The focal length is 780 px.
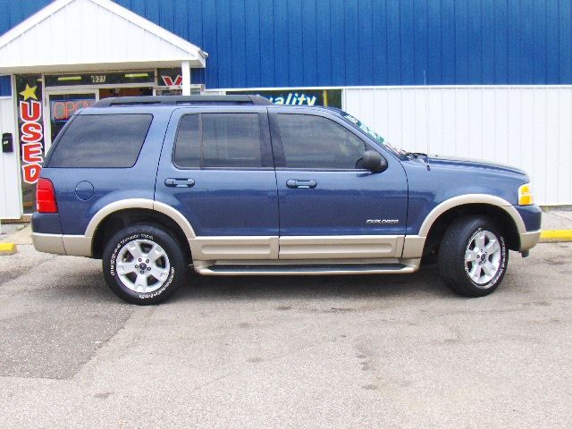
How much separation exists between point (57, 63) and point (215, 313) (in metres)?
6.12

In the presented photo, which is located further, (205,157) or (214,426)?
(205,157)

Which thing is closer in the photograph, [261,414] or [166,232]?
[261,414]

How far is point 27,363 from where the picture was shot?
5719 millimetres

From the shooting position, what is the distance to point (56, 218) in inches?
288

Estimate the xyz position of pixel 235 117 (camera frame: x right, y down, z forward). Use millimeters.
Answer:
(-488, -937, 7500)

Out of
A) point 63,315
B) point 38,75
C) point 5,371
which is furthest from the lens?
point 38,75

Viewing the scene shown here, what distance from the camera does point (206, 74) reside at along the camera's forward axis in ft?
41.9

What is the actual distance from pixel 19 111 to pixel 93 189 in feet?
20.6

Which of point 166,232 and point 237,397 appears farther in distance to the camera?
point 166,232

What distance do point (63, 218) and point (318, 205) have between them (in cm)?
241

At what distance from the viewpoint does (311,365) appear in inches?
219

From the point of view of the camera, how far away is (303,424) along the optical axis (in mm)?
4480

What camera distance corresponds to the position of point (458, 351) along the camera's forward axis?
5.80 metres

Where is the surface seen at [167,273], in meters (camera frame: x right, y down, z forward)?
(-1.12, 0.56, 7.34)

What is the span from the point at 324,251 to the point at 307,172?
0.77 m

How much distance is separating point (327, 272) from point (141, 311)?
5.81 feet

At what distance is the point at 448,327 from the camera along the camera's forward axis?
6.46 m

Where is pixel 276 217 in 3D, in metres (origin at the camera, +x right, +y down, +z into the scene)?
(-0.09, 0.03, 7.27)

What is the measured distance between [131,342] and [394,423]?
2.53 meters

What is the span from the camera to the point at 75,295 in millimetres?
7941

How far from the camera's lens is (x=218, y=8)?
12.7 metres

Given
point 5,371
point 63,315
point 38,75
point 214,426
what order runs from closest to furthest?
point 214,426
point 5,371
point 63,315
point 38,75
